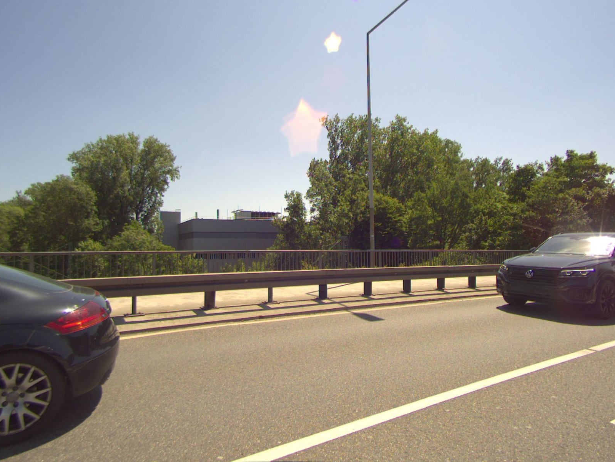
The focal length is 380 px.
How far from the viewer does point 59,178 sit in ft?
225

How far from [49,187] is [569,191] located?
8302 cm

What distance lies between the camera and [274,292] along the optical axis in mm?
9001

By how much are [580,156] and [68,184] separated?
76.3 m

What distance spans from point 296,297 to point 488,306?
411 cm

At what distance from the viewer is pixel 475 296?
9.57m

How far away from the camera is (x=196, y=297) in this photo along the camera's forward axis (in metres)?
8.13

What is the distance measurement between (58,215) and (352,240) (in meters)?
62.2

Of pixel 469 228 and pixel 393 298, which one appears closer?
pixel 393 298

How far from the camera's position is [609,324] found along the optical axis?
6.88 m

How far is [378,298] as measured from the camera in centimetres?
858

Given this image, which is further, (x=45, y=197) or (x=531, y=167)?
(x=45, y=197)

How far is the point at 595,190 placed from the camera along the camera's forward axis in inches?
1084

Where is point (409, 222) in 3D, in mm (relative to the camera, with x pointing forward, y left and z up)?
(48934, -12969, 1026)

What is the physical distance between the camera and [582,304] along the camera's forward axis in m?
8.82

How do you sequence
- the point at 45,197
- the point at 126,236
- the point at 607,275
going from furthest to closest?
the point at 45,197 → the point at 126,236 → the point at 607,275

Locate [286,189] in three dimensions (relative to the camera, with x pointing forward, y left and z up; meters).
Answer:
(45.38, 2.56, 4.74)

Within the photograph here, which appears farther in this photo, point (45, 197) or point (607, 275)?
point (45, 197)

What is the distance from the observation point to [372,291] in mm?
9463

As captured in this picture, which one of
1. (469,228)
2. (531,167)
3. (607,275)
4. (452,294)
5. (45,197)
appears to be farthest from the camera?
(45,197)

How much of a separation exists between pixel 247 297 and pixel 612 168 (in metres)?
35.7

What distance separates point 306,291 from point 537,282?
4978 millimetres

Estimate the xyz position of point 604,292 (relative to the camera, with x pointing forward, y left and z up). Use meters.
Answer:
(7.87, -5.94, -1.18)
